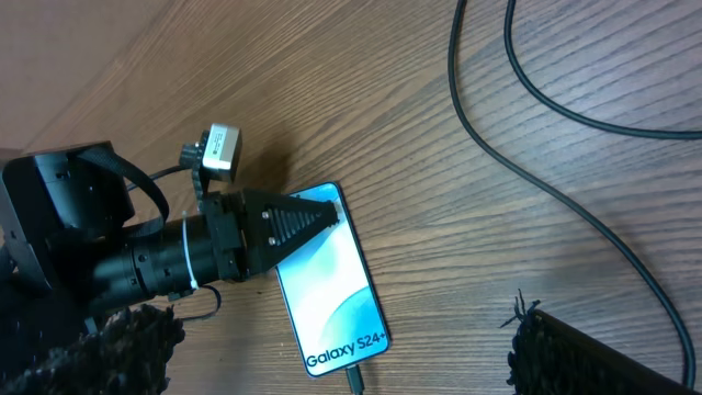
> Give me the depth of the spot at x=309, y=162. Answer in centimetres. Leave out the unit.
35.9
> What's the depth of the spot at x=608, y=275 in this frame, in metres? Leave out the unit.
0.231
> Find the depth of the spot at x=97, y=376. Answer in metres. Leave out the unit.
0.067
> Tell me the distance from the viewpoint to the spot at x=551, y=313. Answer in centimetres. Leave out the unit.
24.8
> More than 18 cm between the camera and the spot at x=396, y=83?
Yes
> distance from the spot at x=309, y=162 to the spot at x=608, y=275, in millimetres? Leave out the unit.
259
